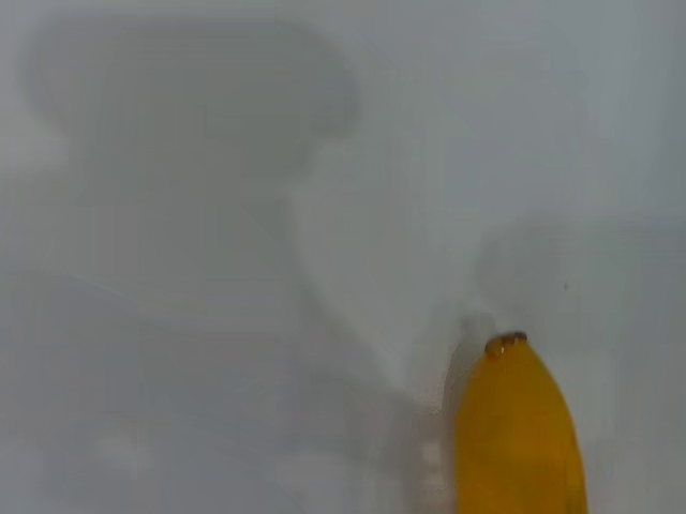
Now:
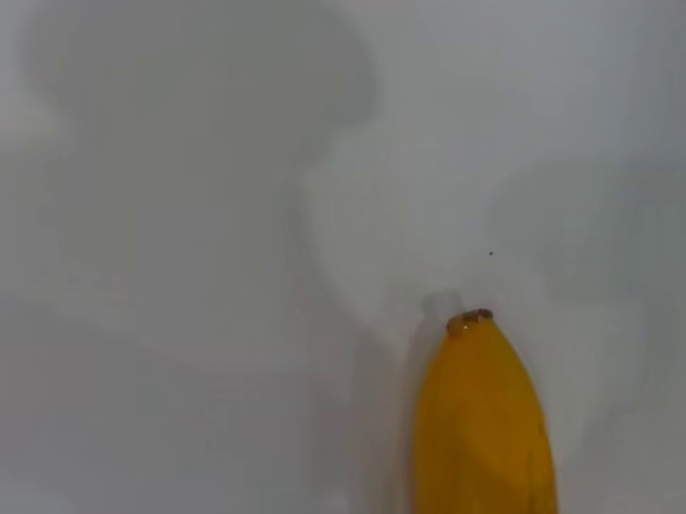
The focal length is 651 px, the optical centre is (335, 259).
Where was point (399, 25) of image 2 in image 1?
[479, 78]
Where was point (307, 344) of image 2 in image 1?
[372, 356]
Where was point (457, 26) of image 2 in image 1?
[528, 83]
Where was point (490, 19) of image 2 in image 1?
[558, 80]
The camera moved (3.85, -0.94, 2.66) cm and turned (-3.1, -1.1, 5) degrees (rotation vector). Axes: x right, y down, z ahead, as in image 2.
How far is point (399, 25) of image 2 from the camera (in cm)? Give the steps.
Same point in image 1: (479, 78)
Lens distortion: small
With the camera's turn undone = (479, 78) rotated by (3.1, 1.1, -5) degrees = (477, 26)
Parallax in x = 477 - 399 = 78 px
Pixels from centre = 477 - 335 = 142 px
Depth = (focal length × move right - pixels from centre × move ahead) / parallax = (651 × 3.85 - 142 × 2.66) / 78 = (2506.35 - 377.72) / 78 = 2128.63 / 78 = 27.3 cm
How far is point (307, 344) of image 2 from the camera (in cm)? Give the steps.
Same point in image 1: (372, 356)
Lens distortion: small
With the camera's turn undone = (372, 356) rotated by (3.1, 1.1, -5) degrees = (391, 316)
Parallax in x = 391 - 307 = 84 px
Pixels from centre = 391 - 335 = 56 px
Depth = (focal length × move right - pixels from centre × move ahead) / parallax = (651 × 3.85 - 56 × 2.66) / 84 = (2506.35 - 148.96) / 84 = 2357.39 / 84 = 28.1 cm
